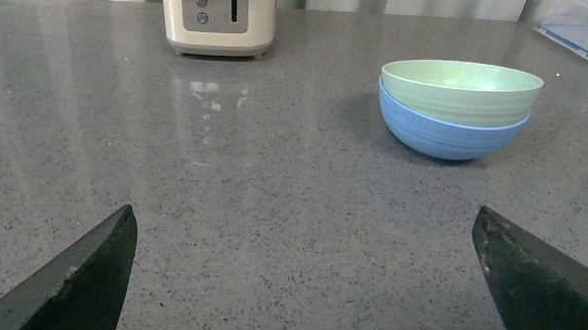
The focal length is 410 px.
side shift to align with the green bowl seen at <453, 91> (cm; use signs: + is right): 14.0
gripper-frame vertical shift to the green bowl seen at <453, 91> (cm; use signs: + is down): 5.8
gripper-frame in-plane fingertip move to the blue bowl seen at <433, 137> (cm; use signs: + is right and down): (13.5, 10.2)
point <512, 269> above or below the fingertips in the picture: below
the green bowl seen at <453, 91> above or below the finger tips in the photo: above
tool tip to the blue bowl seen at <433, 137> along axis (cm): 21.7
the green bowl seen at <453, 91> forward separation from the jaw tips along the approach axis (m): 0.211
